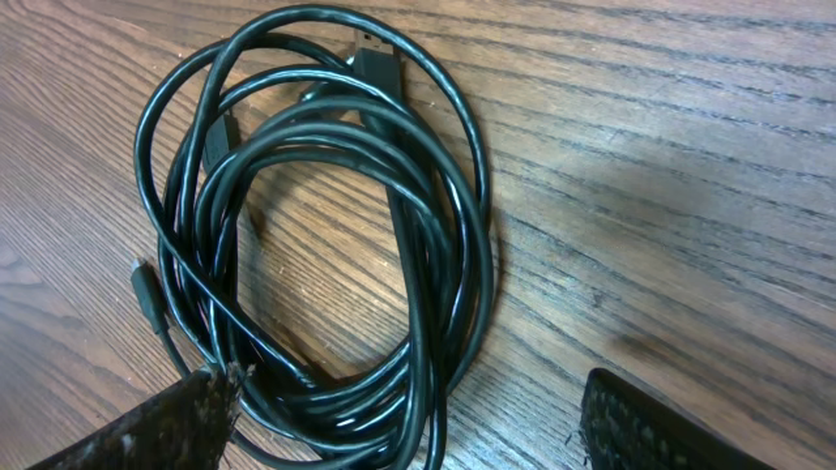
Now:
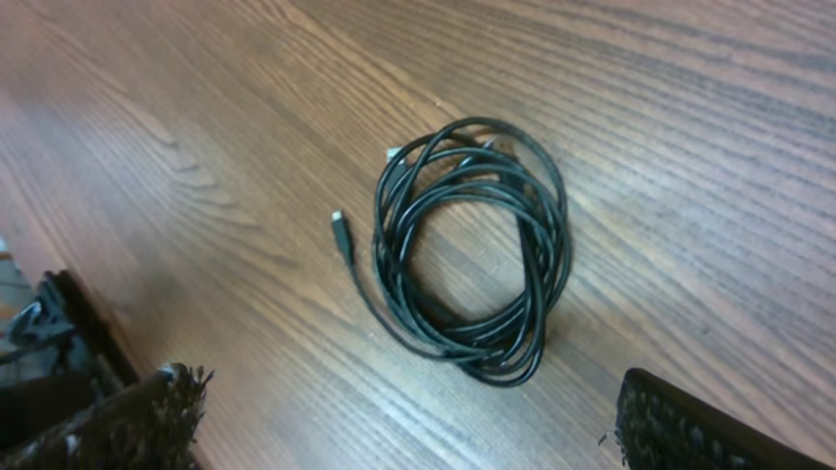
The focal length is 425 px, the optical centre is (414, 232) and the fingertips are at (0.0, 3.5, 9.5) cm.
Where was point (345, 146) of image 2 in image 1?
[101, 149]
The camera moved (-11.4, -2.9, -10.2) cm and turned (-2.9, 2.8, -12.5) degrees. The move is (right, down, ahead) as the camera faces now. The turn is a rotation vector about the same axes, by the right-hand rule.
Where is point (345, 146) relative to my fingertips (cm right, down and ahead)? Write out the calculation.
In image 1: (101, 149)
Lens distortion: small
With the camera's turn undone = (101, 149) rotated by (2.9, -2.8, 12.5) degrees = (92, 51)
Disparity in x = 92 - 345 = -253 px
Pixels from centre = 92 - 414 = -322 px
Depth = (focal length · move right - pixels from centre · move ahead) / disparity = (425 · (-11.4) - (-322) · (-10.2)) / (-253) = (-4845 - 3284.4) / (-253) = -8129.4 / (-253) = 32.1 cm
Right of the camera = (x - centre x) · depth / focal length = (345 - 414) · 32.1 / 425 = -5.2 cm
Down from the camera = (y - centre y) · depth / focal length = (146 - 232) · 32.1 / 425 = -6.5 cm
Offset = (right, down, depth) - fingertips = (-5.2, -6.5, 32.1) - (0.0, 3.5, 9.5) = (-5.2, -10.0, 22.6) cm
If I closed now, would that point be between the fingertips? no
